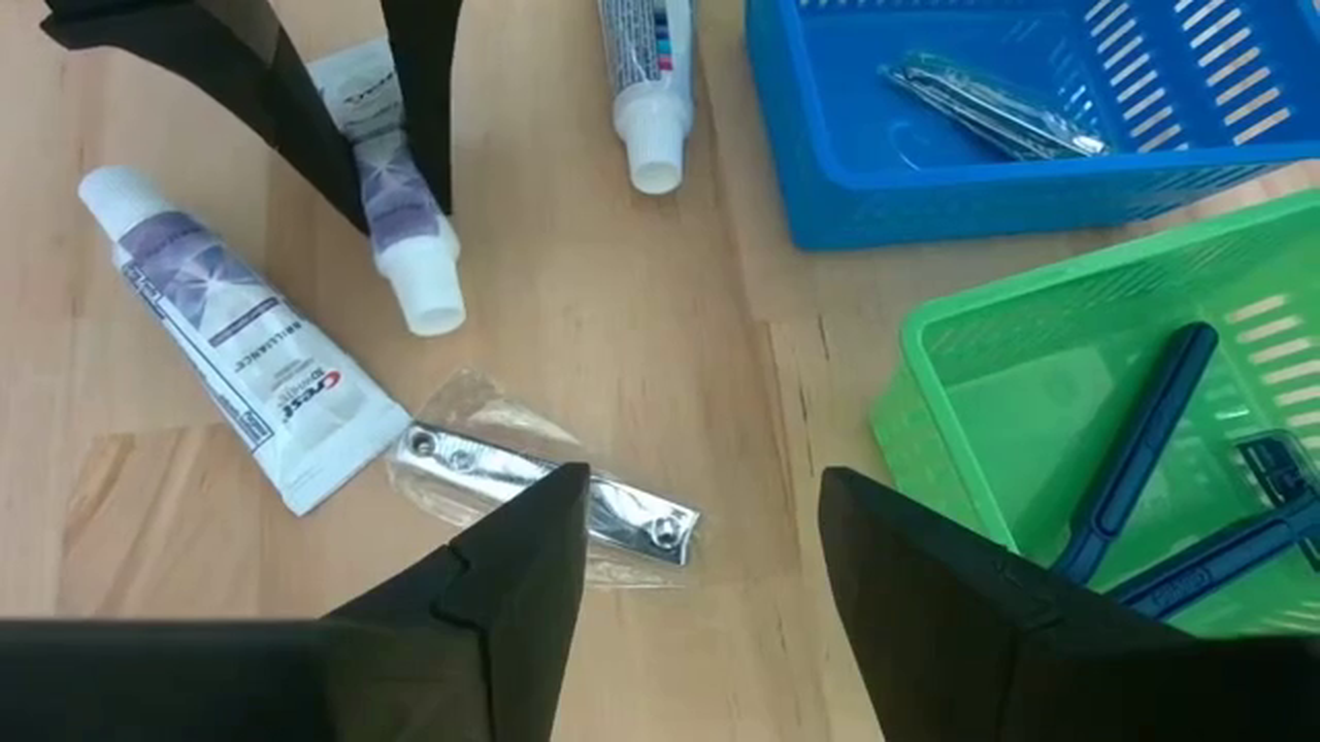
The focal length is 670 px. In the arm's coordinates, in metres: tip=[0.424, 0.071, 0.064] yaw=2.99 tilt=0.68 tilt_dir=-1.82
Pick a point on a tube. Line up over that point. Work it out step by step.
Tube: at (310, 411)
Going straight down, the gripper lands at: (677, 525)
Offset right in the image ≈ -0.095 m
Offset up in the image ≈ 0.028 m
Image right, in the arm's axes = (cos(yaw), sin(yaw)) = (cos(2.99), sin(2.99)) = (-0.989, 0.151)
Image up, in the arm's axes = (-sin(yaw), cos(yaw)) = (-0.151, -0.989)
Move = offset right × image right + offset up × image up = -0.095 × (-0.989, 0.151) + 0.028 × (-0.151, -0.989) = (0.090, -0.042) m
Target = tip + move = (0.424, 0.071) + (0.090, -0.042) = (0.514, 0.029) m
Distance to move = √(0.090² + (-0.042)²) = 0.099 m
Lined up before moving (within 0.02 m)? 0.099 ≥ 0.02, so no
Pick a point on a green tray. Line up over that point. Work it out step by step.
Green tray: at (1034, 349)
Going straight down, the gripper lands at: (677, 525)
Offset right in the image ≈ 0.103 m
Offset up in the image ≈ 0.051 m
Image right, in the arm's axes = (cos(yaw), sin(yaw)) = (cos(2.99), sin(2.99)) = (-0.989, 0.151)
Image up, in the arm's axes = (-sin(yaw), cos(yaw)) = (-0.151, -0.989)
Move = offset right × image right + offset up × image up = 0.103 × (-0.989, 0.151) + 0.051 × (-0.151, -0.989) = (-0.110, -0.035) m
Target = tip + move = (0.424, 0.071) + (-0.110, -0.035) = (0.314, 0.036) m
Distance to move = √((-0.110)² + (-0.035)²) = 0.115 m
Lined up before moving (within 0.02 m)? 0.115 ≥ 0.02, so no
